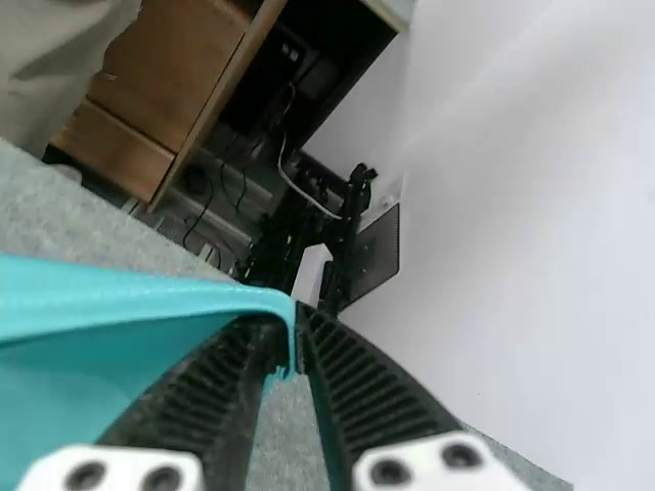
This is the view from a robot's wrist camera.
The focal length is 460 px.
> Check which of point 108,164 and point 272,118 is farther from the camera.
Of the pair point 108,164 and point 272,118, the one farther out is point 272,118.
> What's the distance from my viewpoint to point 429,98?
The range from the camera to point 429,98 is 1.109 m.
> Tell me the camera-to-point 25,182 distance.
The camera sees point 25,182 at a depth of 0.356 m.
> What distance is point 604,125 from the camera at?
The estimated depth of point 604,125 from the camera is 0.672 m.
